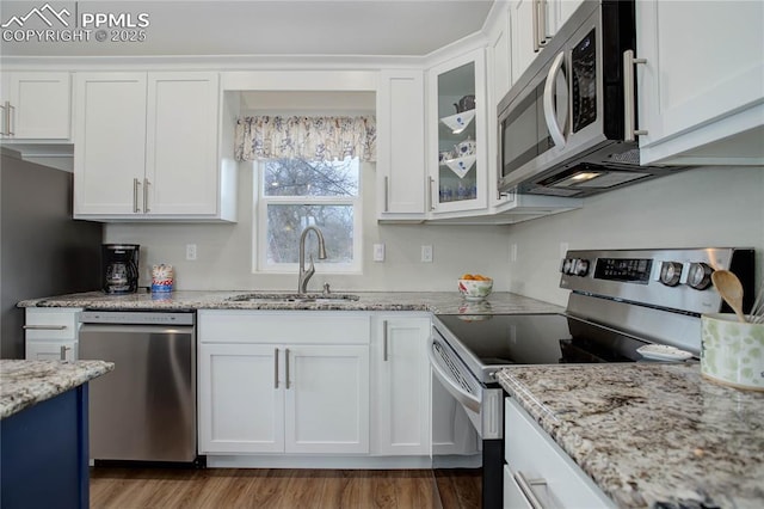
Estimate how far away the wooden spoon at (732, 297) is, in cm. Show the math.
Edges: (714, 270), (746, 321)
Actual size across the line of sight: about 12.4 cm
Size in pixels = sqrt((746 - 714)^2 + (321 - 270)^2) = 60 px
Focal length: about 370 px
Depth = focal length * actual size / size in pixels = 370 * 12.4 / 60 = 76.5 cm
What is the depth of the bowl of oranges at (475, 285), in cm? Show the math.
Edges: (458, 287), (492, 287)
Actual size across the line of sight: about 18.9 cm
Size in pixels = 492 - 458 = 34 px
Depth = focal length * actual size / size in pixels = 370 * 18.9 / 34 = 205.7 cm
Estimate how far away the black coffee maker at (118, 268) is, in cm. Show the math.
Edges: (121, 243), (121, 294)
Actual size across the line of sight: about 30.5 cm
Size in pixels = 294 - 243 = 51 px
Depth = focal length * actual size / size in pixels = 370 * 30.5 / 51 = 221.3 cm
